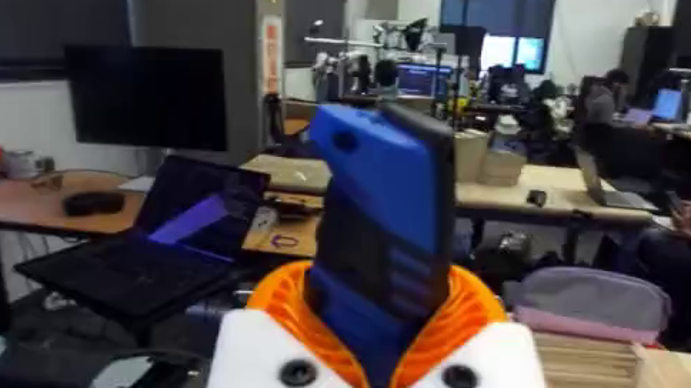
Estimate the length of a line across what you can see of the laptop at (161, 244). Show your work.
Actual span ≈ 41.0 cm
Edges: (80, 304), (260, 174)
Apparent span = sqrt((260 - 80)^2 + (304 - 174)^2) = 222 px
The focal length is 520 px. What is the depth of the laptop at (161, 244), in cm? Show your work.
Distance from the camera = focal length * actual span / apparent span = 520 * 41.0 / 222 = 96.0 cm
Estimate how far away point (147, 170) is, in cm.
279.6
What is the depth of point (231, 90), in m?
2.887
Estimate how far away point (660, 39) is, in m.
5.412
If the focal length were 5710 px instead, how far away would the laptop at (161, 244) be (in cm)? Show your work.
Distance from the camera = focal length * actual span / apparent span = 5710 * 41.0 / 222 = 1054.5 cm
